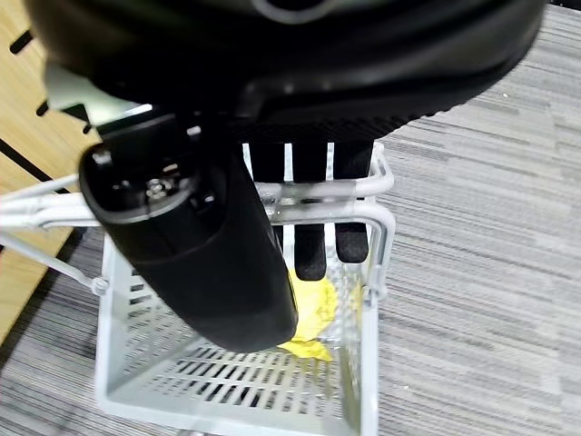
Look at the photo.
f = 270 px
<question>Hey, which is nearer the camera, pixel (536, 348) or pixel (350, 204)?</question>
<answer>Closer: pixel (350, 204)</answer>
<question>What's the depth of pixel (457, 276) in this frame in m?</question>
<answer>It's about 0.642 metres away.</answer>
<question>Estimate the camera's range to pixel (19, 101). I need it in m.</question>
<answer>Close to 0.443 metres.</answer>
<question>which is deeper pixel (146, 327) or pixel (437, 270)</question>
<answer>Farther: pixel (437, 270)</answer>
